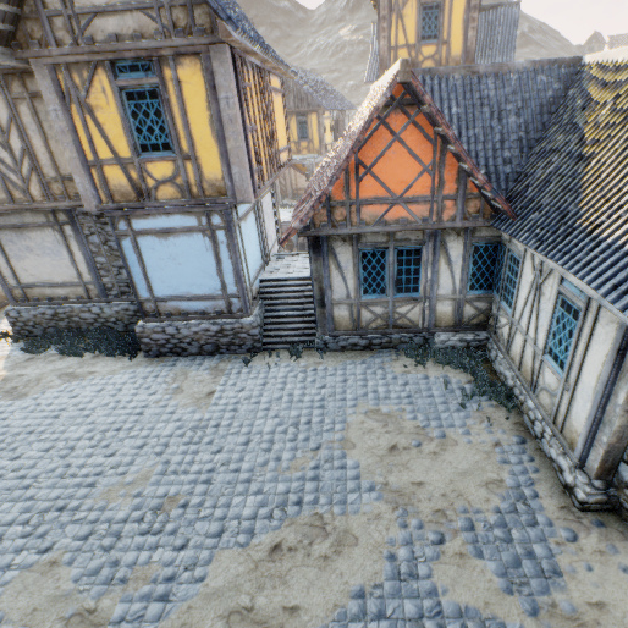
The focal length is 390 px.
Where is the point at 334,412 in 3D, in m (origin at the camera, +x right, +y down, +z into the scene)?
(0.47, 2.20, 8.49)

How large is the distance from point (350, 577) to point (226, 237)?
25.5 feet

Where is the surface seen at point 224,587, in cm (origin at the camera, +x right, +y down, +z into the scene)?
(-127, 389, 536)

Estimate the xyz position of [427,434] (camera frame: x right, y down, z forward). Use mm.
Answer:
(2300, 2446, 7603)

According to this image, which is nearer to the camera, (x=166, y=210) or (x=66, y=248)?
(x=166, y=210)

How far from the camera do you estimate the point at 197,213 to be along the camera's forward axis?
9.78 meters

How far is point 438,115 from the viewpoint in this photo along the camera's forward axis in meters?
7.16

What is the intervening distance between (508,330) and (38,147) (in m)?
12.2

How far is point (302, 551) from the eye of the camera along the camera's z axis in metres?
5.69

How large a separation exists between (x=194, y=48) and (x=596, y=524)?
36.6ft

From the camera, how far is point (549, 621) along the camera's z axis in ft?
14.7

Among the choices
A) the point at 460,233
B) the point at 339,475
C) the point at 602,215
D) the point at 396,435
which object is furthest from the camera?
the point at 460,233

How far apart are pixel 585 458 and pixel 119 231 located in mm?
10965

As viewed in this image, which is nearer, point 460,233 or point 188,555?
point 188,555

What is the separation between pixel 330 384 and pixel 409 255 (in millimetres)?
3706

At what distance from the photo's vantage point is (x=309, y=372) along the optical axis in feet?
32.8

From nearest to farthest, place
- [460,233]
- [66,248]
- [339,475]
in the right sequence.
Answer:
[339,475]
[460,233]
[66,248]

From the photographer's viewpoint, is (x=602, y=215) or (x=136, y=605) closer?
(x=136, y=605)

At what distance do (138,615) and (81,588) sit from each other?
1.08 m

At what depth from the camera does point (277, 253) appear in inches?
569

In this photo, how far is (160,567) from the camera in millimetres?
5735

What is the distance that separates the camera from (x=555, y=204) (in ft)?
22.9

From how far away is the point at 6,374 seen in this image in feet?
37.2
